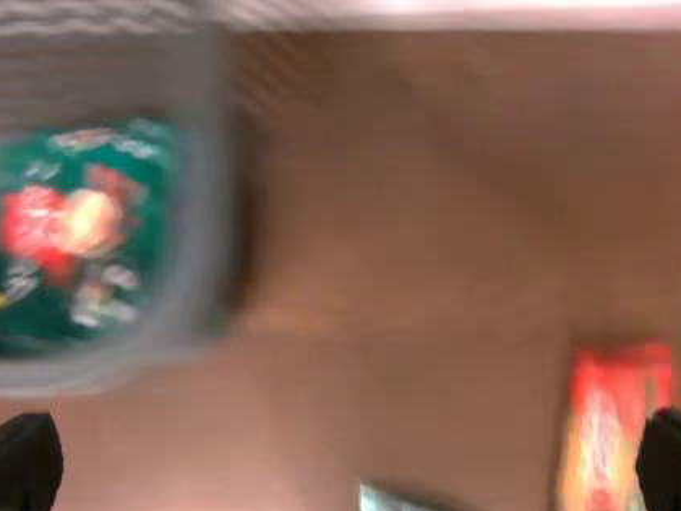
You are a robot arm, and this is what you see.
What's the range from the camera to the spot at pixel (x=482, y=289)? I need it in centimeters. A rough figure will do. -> 51
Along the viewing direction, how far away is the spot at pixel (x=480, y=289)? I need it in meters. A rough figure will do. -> 0.51
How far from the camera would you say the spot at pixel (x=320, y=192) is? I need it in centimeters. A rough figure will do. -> 54
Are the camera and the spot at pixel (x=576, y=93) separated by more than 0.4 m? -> yep
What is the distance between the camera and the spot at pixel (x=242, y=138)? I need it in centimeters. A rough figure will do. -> 56
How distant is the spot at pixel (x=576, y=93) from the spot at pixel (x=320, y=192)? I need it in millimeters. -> 300
